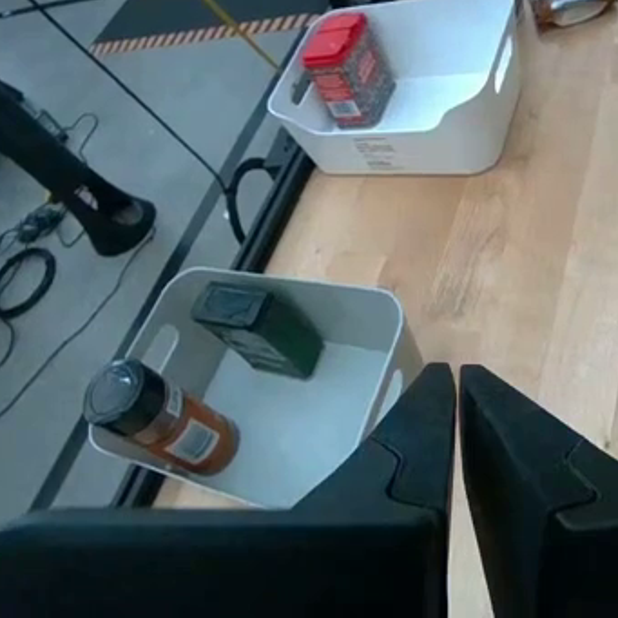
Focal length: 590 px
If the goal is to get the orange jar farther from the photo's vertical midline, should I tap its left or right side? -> right
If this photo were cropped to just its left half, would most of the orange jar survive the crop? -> yes
